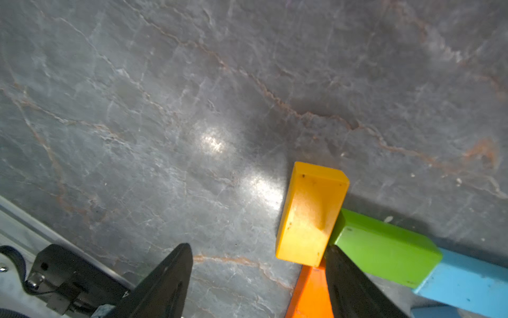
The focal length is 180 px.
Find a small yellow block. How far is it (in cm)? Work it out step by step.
Pixel: (310, 215)
Edge pixels: (299, 263), (323, 167)
Apparent size = √((323 - 299)² + (263 - 167)²) = 99 px
Real size ≈ 6.1 cm
Depth = focal length · real size / apparent size = 180 · 6.1 / 99 = 11.1 cm
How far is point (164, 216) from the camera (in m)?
0.135
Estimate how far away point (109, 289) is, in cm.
17.4
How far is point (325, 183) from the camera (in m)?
0.095
